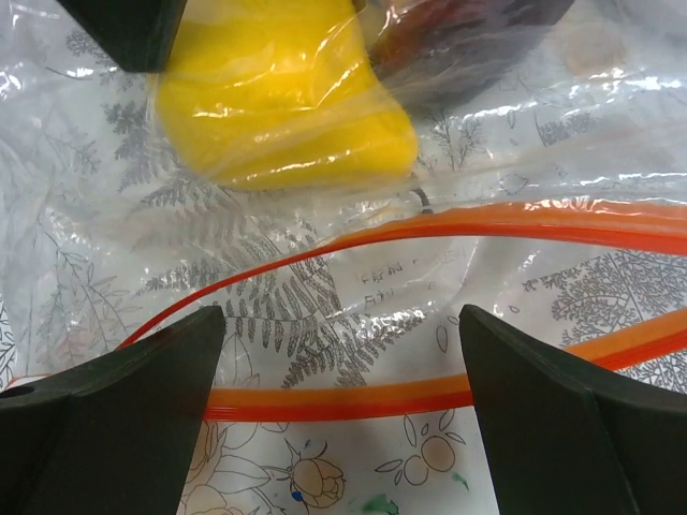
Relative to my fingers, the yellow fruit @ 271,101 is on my left.
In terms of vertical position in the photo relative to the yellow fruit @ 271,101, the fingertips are further down.
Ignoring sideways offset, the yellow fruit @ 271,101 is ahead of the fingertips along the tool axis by 0.041m.
